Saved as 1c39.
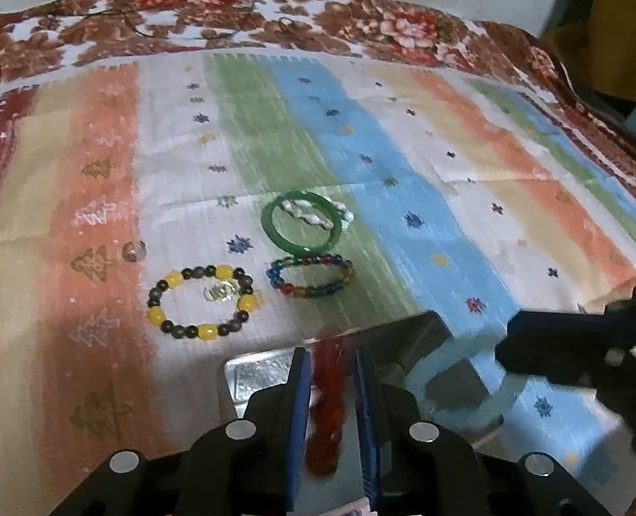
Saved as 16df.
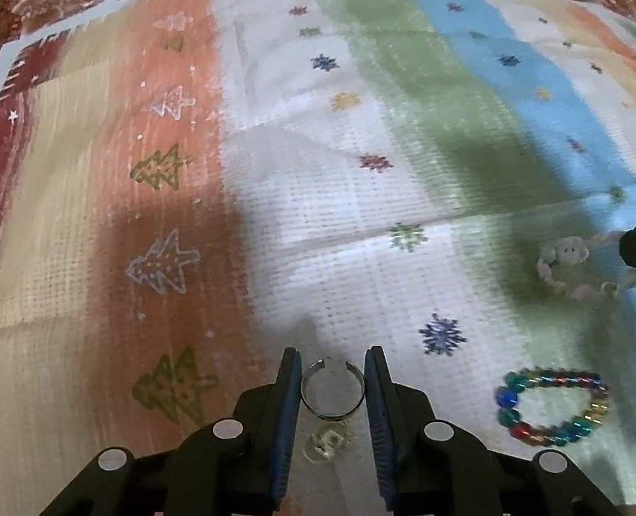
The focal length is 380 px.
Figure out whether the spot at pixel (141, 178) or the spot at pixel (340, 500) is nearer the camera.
the spot at pixel (340, 500)
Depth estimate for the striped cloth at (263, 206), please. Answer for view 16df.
21.2 cm
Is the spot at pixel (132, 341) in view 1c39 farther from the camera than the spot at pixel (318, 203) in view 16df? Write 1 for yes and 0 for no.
1
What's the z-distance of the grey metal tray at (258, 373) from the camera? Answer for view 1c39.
19.8 cm
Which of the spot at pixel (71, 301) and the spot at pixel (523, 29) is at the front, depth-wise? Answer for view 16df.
the spot at pixel (71, 301)
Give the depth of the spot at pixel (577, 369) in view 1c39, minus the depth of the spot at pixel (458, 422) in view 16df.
-5.4 cm
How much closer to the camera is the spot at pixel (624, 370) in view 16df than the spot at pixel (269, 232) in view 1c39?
17.9 cm
